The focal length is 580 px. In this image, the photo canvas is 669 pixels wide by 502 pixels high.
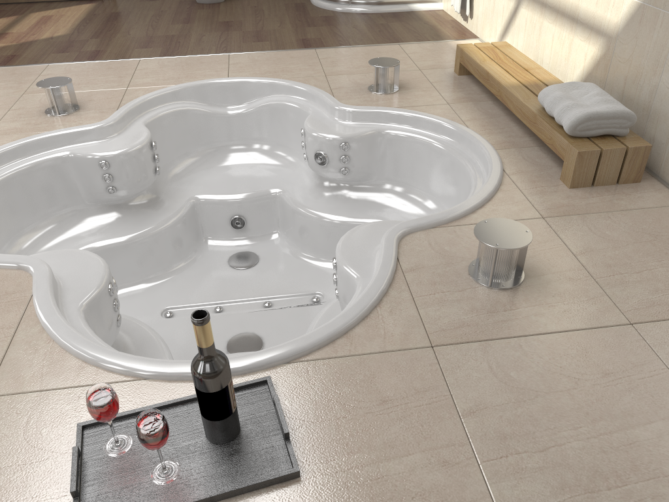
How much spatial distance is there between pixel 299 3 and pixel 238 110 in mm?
1858

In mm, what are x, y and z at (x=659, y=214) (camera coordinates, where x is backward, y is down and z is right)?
(-1827, -116, 1025)

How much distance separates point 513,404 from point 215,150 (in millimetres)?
2231

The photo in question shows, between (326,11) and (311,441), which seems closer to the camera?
(311,441)

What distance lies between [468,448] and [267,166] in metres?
2.14

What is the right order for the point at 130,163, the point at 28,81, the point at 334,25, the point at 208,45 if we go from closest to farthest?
the point at 130,163
the point at 28,81
the point at 208,45
the point at 334,25

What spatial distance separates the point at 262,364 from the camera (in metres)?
1.31

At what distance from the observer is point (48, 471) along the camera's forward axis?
1.11 metres

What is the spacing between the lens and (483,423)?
3.86ft

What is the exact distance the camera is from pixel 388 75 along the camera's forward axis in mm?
2727

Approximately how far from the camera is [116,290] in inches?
72.0

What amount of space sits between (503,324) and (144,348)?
118 centimetres

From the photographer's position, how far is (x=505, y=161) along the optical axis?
7.06 feet

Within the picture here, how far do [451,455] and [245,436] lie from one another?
0.41 m

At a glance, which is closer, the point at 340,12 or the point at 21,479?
the point at 21,479

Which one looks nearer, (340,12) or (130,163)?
(130,163)

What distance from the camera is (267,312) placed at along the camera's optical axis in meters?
2.45

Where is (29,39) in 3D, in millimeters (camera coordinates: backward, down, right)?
(-3683, -1344, -1942)

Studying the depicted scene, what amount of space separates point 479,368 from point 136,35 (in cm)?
333

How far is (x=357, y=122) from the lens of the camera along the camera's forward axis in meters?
2.58

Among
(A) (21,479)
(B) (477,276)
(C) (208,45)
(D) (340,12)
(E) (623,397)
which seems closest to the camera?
(A) (21,479)

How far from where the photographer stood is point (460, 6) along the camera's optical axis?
141 inches

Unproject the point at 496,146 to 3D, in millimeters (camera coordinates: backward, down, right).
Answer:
(-2259, -409, 631)
